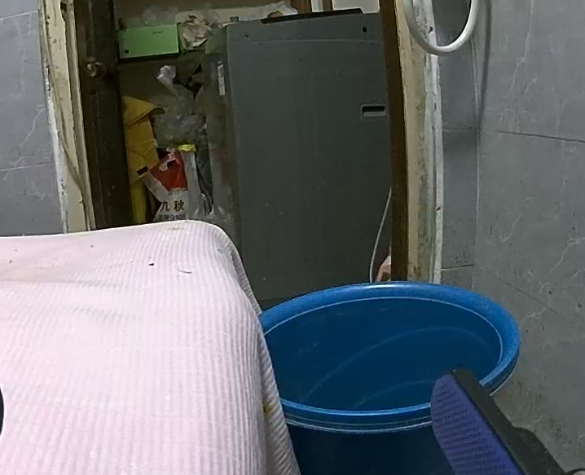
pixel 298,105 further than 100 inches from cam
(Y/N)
N

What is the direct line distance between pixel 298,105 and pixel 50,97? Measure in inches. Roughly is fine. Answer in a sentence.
The segment joining pixel 298,105 and pixel 50,97 has a length of 26 inches.

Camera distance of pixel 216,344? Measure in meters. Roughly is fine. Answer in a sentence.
Pixel 216,344 appears at a camera distance of 0.29 meters.

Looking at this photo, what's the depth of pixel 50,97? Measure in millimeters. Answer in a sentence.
From the viewpoint of this photo, pixel 50,97 is 821 millimeters away.

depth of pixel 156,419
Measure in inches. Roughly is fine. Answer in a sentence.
The camera sees pixel 156,419 at a depth of 9 inches.

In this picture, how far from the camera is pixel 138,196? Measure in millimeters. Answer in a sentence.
The estimated depth of pixel 138,196 from the camera is 1794 millimeters.

